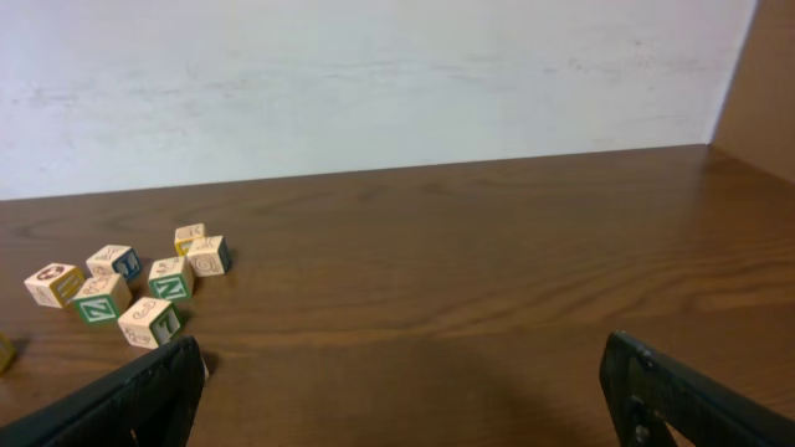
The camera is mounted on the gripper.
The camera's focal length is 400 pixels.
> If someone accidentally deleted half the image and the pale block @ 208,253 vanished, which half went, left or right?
left
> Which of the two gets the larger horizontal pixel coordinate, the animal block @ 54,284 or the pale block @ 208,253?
the pale block
